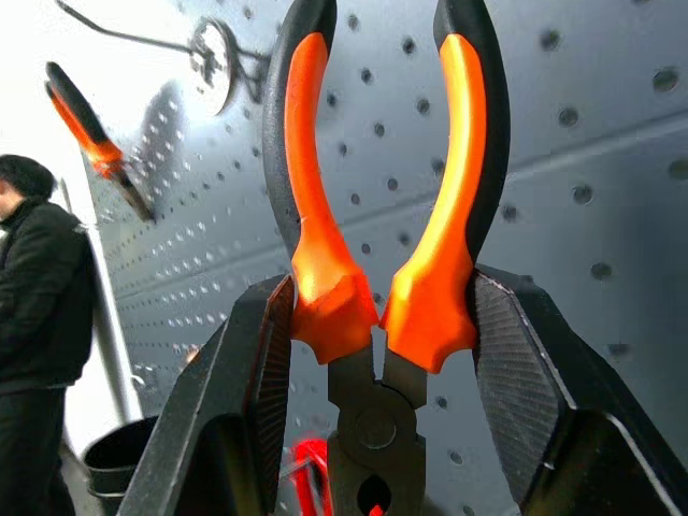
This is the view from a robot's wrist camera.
Input: Work out whether the point at 578,457 or the point at 593,30 is the more distant one.
(A) the point at 593,30
(B) the point at 578,457
Output: A
Input: Which is farther from the spot the photo was taken from, the point at 254,17 or the point at 391,442?
(A) the point at 391,442
(B) the point at 254,17
Output: B
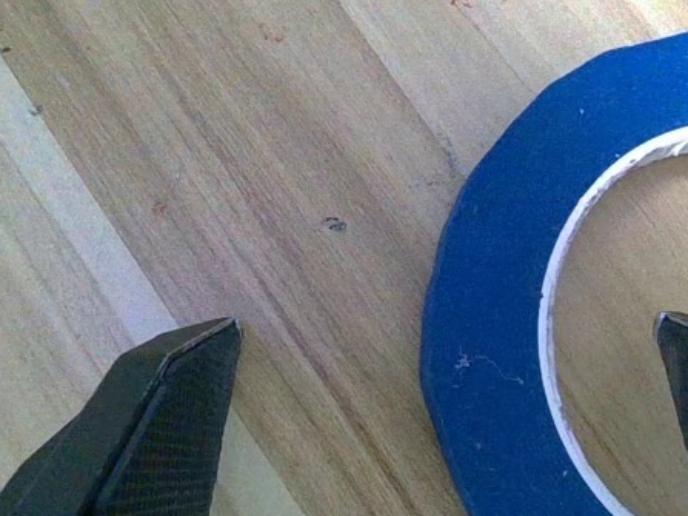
Input: Work out whether the point at 25,470 or the point at 405,381 is the more distant one.
(A) the point at 25,470
(B) the point at 405,381
Output: B
Input: Which is farther from the spot the photo was taken from, the point at 471,123 or the point at 570,493?
(A) the point at 570,493
(B) the point at 471,123
Output: B
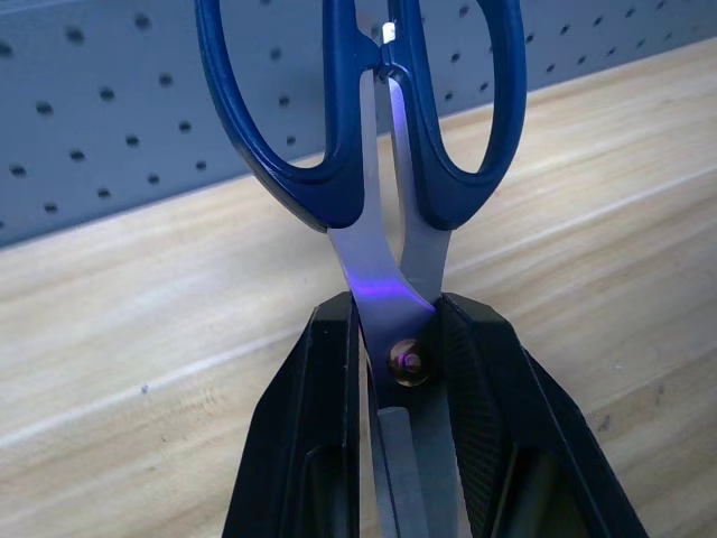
Input: Work out whether the point at 534,391 or the point at 406,293 is the more distant one.
(A) the point at 534,391
(B) the point at 406,293
Output: B
Input: Which is farther from the spot the photo was taken from, the point at 312,198 or the point at 207,378?
(A) the point at 207,378
(B) the point at 312,198
Output: A
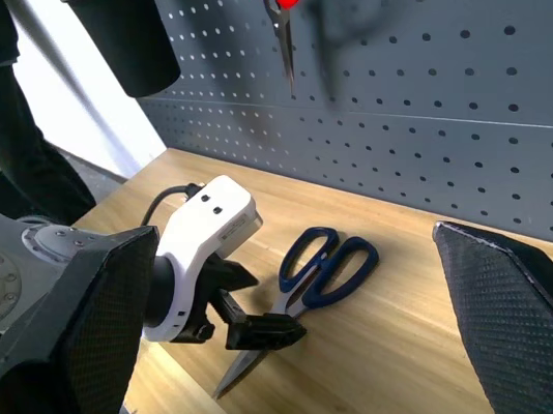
Input: Work out whether the point at 78,320 or the point at 432,212 is the more distant one.
(A) the point at 78,320
(B) the point at 432,212
Output: B
Input: Which is farther from the spot the photo was taken from, the point at 541,264 or the point at 191,394?
(A) the point at 541,264
(B) the point at 191,394
Output: B
